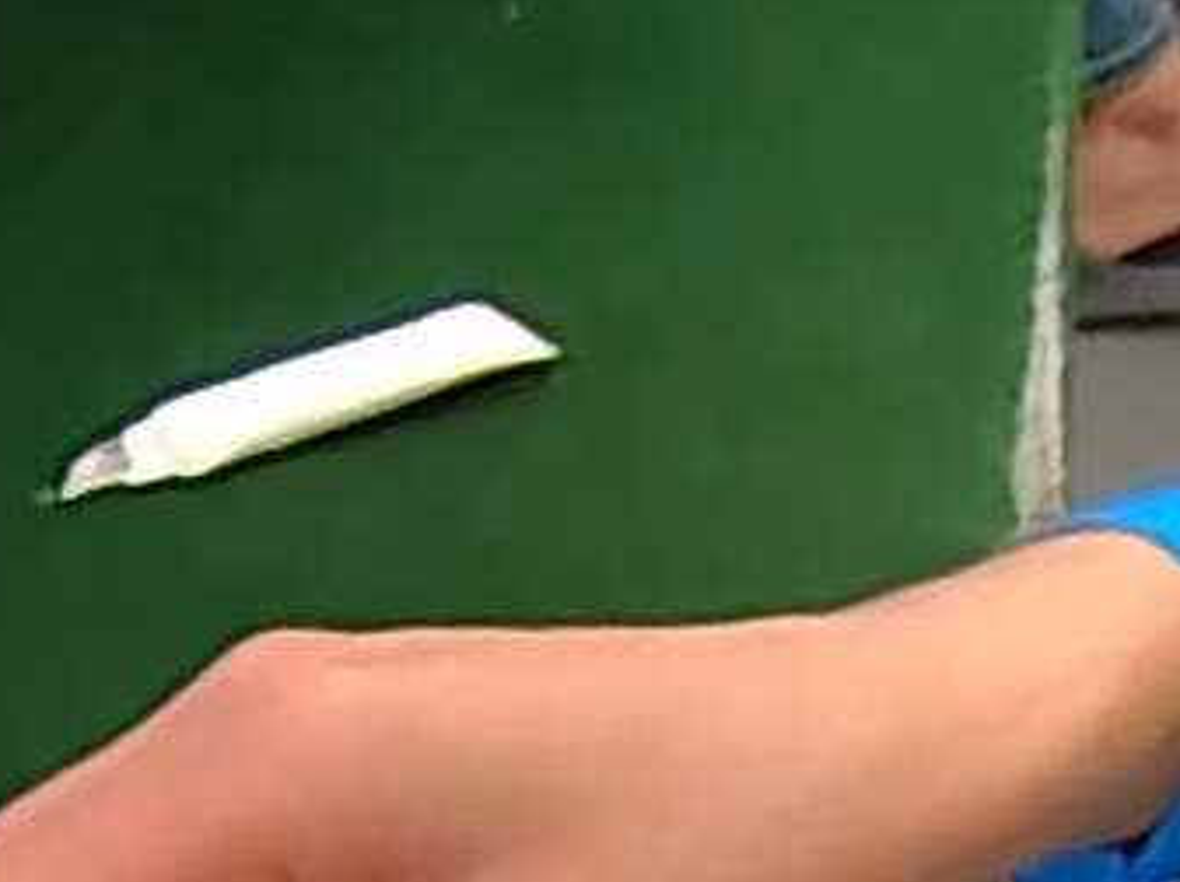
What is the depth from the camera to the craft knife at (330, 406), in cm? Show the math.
Edges: (56, 485), (532, 327)
Actual span across the view ≈ 9.4 cm
Span in the image = √((532 - 56)² + (485 - 327)²) = 502 px
Focal length ≈ 2620 px
Depth = focal length · actual span / span in the image = 2620 · 9.4 / 502 = 49.1 cm
